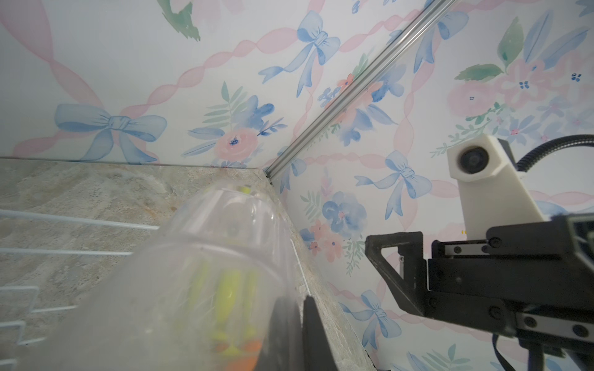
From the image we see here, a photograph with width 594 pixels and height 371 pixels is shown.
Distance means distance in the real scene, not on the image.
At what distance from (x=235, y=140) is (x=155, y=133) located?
0.641ft

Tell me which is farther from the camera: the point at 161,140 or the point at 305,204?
the point at 305,204

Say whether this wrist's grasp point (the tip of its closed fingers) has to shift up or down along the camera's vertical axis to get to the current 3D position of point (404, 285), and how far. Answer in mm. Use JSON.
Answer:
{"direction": "down", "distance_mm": 21}

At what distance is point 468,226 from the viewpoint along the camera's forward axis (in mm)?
178

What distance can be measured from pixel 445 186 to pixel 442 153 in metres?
0.08

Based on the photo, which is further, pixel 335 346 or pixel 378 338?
pixel 378 338

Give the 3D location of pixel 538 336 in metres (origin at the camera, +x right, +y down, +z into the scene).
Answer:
(0.153, 0.084, 0.129)

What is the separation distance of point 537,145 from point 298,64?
56.2 centimetres

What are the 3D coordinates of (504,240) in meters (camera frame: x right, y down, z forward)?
(0.152, 0.034, 0.149)

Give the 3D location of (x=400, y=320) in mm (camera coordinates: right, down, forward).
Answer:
(326, 366, 625)

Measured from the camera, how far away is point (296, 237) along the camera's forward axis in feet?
2.22

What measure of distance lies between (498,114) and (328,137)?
0.43 meters

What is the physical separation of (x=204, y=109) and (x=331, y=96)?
393mm

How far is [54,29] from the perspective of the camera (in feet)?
0.74

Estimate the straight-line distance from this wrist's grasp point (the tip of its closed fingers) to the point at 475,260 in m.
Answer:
0.16

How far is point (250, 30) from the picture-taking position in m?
0.35

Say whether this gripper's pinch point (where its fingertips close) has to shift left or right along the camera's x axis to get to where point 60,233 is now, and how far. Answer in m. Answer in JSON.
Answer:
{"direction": "left", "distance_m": 0.307}

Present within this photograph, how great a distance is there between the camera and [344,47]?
500 mm

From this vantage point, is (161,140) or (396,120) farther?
(396,120)

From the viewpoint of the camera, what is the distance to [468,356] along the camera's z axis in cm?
54.6

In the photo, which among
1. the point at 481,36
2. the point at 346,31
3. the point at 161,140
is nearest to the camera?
the point at 161,140

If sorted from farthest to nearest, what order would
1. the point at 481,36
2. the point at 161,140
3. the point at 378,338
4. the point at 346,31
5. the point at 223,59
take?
the point at 378,338 > the point at 481,36 > the point at 346,31 > the point at 161,140 > the point at 223,59

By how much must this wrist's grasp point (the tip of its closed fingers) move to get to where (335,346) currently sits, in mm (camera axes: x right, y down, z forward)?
(112, 323, 438)

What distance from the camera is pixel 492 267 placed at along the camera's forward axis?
0.504ft

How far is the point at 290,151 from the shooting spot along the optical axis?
760 mm

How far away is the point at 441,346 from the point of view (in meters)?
0.58

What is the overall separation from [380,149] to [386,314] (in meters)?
0.48
